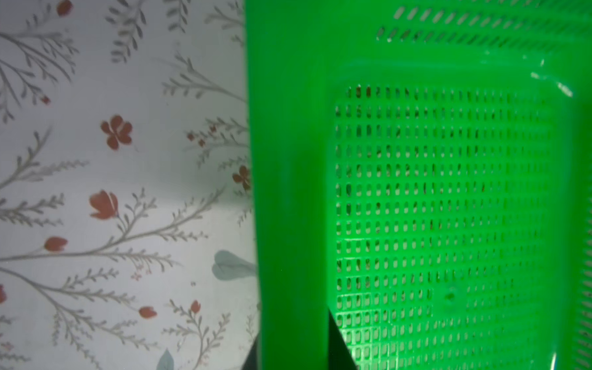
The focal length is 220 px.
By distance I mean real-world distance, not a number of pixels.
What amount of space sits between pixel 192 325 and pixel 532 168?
257 mm

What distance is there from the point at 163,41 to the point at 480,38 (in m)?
0.177

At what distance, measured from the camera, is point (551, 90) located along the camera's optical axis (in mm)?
157

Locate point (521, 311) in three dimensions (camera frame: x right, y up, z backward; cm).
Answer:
(17.3, -9.1, -16.8)

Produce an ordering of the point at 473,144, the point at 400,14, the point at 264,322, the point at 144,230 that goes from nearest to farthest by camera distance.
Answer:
the point at 264,322 < the point at 400,14 < the point at 144,230 < the point at 473,144

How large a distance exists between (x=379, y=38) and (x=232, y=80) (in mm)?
84

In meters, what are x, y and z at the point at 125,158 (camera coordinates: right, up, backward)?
(-0.096, 0.014, -0.126)

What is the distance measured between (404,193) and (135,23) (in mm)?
183

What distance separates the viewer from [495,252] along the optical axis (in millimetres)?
161

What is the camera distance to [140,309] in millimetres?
133

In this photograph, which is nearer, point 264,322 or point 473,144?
point 264,322

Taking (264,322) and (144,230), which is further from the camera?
(144,230)

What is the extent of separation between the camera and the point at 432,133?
0.480ft

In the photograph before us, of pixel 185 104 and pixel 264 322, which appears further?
pixel 185 104

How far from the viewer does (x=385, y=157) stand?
143 millimetres

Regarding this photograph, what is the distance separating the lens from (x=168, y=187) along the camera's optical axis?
0.130 m

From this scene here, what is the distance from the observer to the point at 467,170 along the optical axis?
15.4 cm

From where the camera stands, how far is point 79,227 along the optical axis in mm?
125

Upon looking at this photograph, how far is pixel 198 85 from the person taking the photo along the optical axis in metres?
0.128

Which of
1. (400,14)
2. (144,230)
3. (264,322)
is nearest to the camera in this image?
(264,322)

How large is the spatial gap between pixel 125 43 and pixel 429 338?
0.259 meters

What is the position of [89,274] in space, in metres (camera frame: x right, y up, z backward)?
(-0.120, -0.048, -0.127)

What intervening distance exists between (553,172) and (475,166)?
0.217ft
